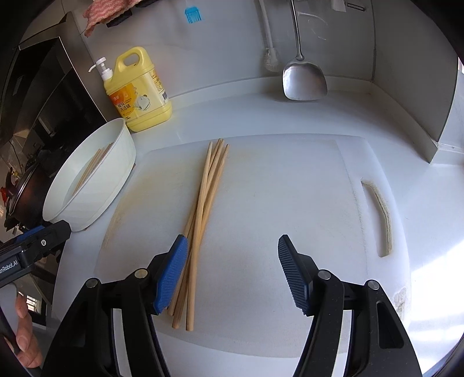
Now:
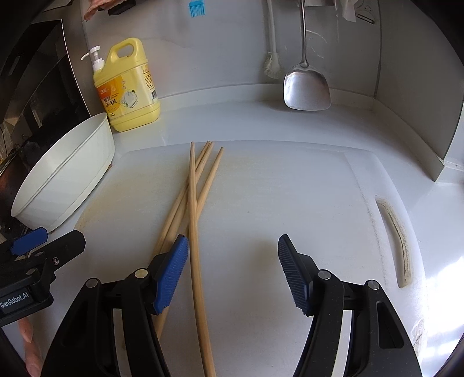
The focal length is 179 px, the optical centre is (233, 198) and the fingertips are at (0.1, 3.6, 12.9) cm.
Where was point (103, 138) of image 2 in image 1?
[125, 141]
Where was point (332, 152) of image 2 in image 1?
[325, 140]
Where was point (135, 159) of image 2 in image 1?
[158, 156]
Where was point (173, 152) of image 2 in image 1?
[190, 149]
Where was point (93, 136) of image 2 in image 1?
[118, 141]
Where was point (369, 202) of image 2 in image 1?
[355, 184]
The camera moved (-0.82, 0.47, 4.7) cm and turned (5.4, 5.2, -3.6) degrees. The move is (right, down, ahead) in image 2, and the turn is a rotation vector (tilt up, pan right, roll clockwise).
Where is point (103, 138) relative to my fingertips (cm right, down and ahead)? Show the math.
Same point in image 1: (125, 141)
Lens distortion: too large to triangulate
Depth ~ 22.0 cm
Right of the camera ~ -21.0 cm
Down from the camera ~ -9.6 cm
From the fingertips = (right, down, depth) - fingertips = (-21.0, -9.6, 22.0) - (0.1, 3.6, 12.9) = (-21.1, -13.2, 9.1) cm
Between the fingers? no
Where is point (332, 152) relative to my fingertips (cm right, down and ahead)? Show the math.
Same point in image 1: (325, 140)
Lens distortion: noticeable, but triangulation still works here
With the camera's turn undone = (325, 140) rotated by (-5.4, -5.2, 3.6) degrees = (306, 165)
Shift in x = 306 - 332 = -26 px
Pixels from centre = 306 - 233 = 73 px
Depth = (focal length * move right - pixels from centre * move ahead) / shift = (179 * (-0.82) - 73 * 4.7) / (-26) = (-146.78 - 343.1) / (-26) = -489.88 / (-26) = 18.8 cm
Right of the camera ~ 12.0 cm
Down from the camera ~ -5.5 cm
From the fingertips = (right, down, depth) - fingertips = (12.0, -5.5, 18.8) - (0.1, 3.6, 12.9) = (11.9, -9.1, 5.9) cm
Between the fingers? no
